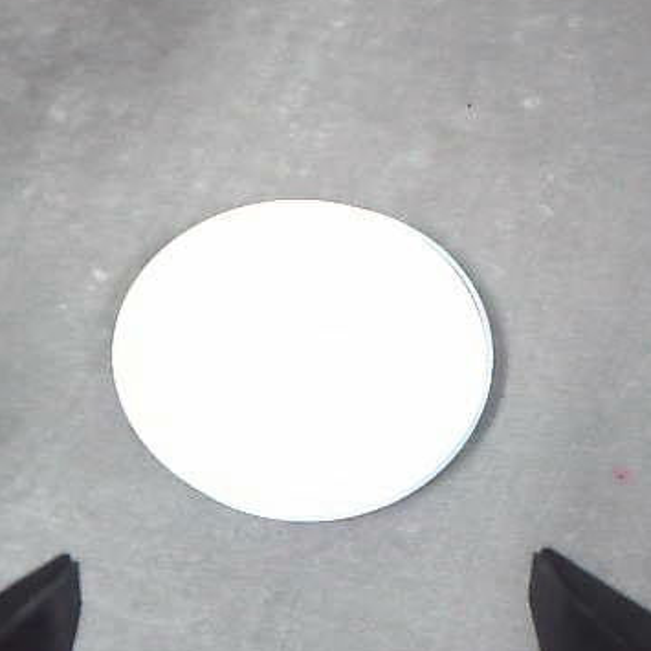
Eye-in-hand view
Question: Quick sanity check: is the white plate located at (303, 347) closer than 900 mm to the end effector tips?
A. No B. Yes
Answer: B. Yes

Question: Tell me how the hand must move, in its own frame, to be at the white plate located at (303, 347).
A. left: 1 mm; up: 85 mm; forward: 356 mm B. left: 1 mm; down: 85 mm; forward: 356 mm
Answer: B. left: 1 mm; down: 85 mm; forward: 356 mm

